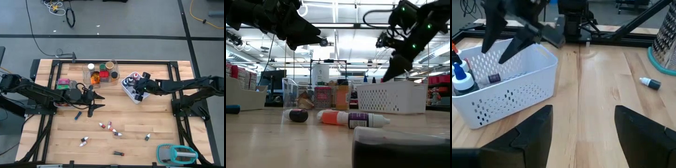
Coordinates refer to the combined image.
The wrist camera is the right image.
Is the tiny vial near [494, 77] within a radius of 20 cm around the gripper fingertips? no
